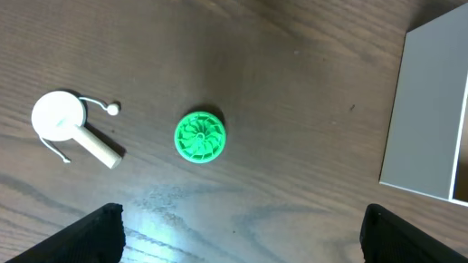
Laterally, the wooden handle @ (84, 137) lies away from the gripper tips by 154 mm left.
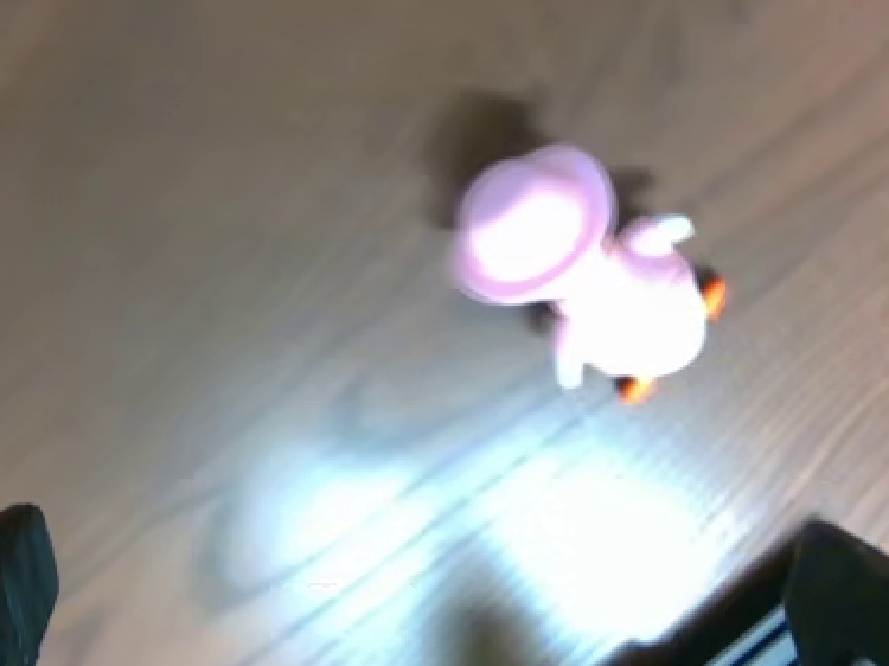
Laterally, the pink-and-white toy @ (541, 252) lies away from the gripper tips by 43 mm right.
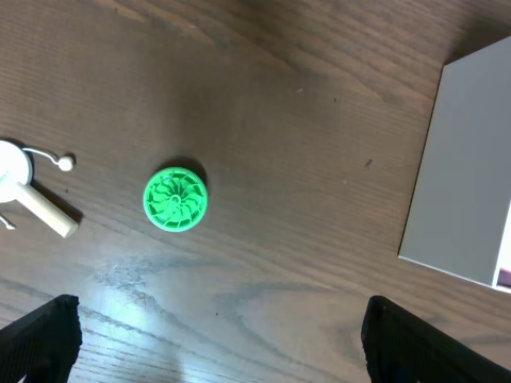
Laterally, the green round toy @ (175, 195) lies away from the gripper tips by 32 mm left.
